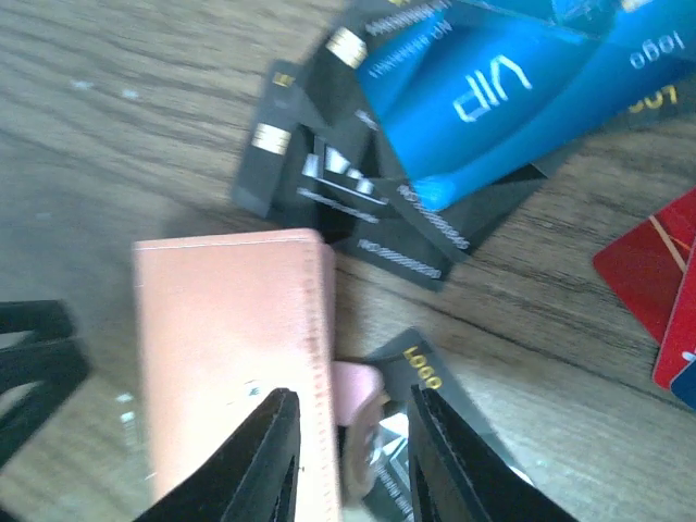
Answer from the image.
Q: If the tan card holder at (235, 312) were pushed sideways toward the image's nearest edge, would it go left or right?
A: left
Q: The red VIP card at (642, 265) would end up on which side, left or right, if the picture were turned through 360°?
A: right
